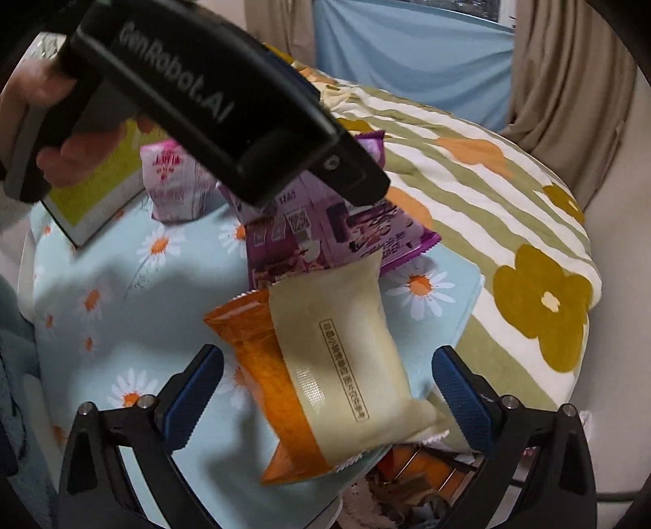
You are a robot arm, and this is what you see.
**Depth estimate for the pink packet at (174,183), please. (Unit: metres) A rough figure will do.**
0.19 metres

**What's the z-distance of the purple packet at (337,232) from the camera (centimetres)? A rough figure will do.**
13 centimetres

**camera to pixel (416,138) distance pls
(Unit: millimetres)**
681 millimetres

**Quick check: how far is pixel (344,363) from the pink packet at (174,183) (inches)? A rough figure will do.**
9 inches

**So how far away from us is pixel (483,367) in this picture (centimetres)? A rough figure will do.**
32 centimetres

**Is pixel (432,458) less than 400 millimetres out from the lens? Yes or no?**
No

